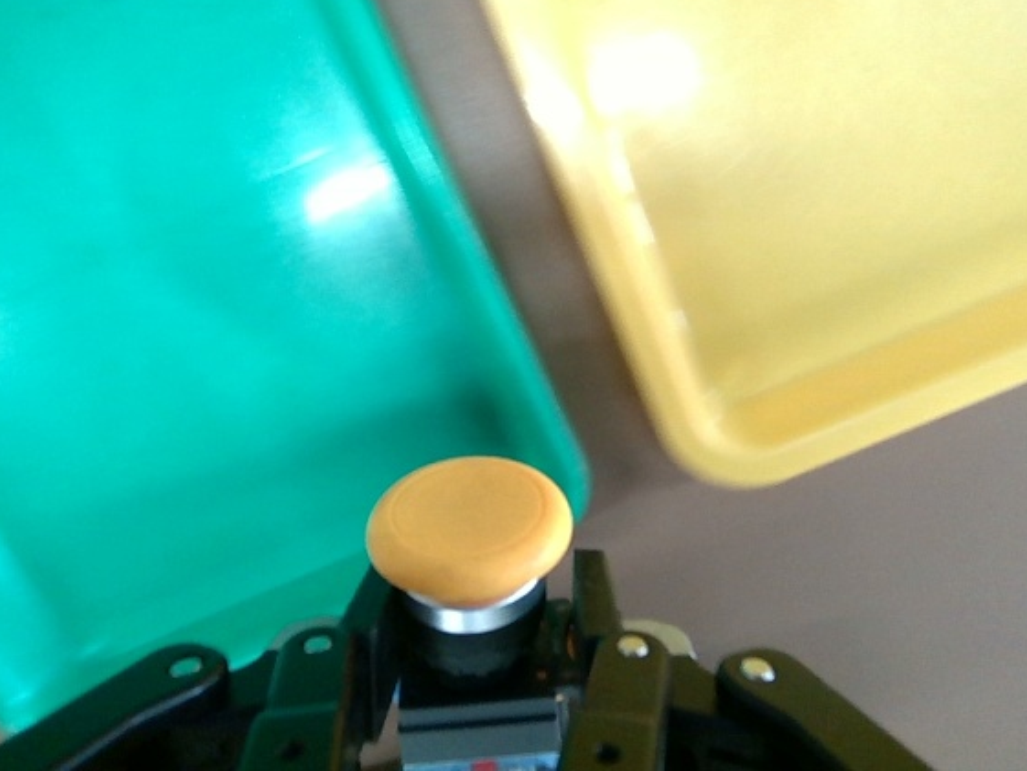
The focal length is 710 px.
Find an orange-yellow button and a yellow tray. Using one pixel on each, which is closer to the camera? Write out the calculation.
Orange-yellow button: at (462, 532), depth ≈ 13.8 cm
Yellow tray: at (828, 116), depth ≈ 26.1 cm
Depths: 13.8 < 26.1
Answer: orange-yellow button
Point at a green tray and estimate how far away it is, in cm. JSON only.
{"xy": [231, 304], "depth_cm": 26.9}
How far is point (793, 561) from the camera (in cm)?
30.2
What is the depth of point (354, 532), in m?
0.291
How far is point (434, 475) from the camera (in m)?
0.153
